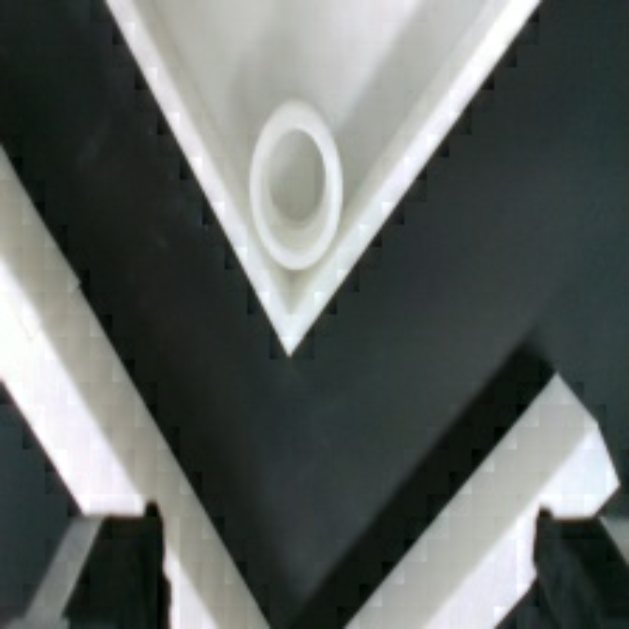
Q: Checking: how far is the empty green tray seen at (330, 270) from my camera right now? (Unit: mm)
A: I don't see the empty green tray anywhere in the frame.
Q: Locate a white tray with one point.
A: (422, 113)
